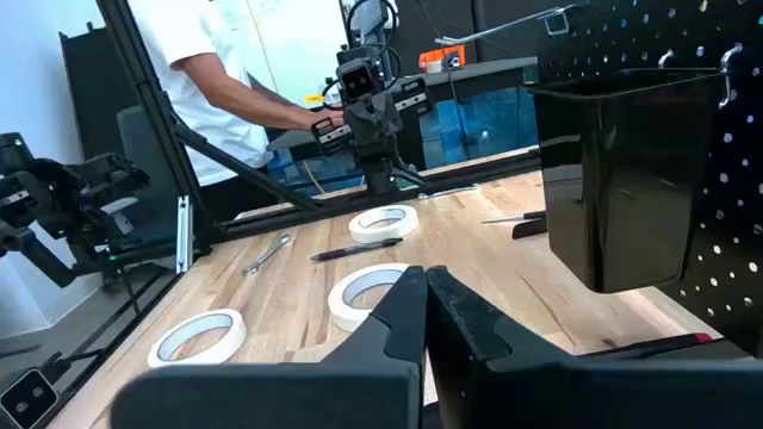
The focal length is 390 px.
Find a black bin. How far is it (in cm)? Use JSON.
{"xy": [626, 119], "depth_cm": 20.8}
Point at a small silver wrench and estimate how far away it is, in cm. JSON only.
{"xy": [284, 240], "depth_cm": 70.6}
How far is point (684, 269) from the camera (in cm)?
26.1
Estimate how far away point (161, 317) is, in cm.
52.5
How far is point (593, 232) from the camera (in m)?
0.243
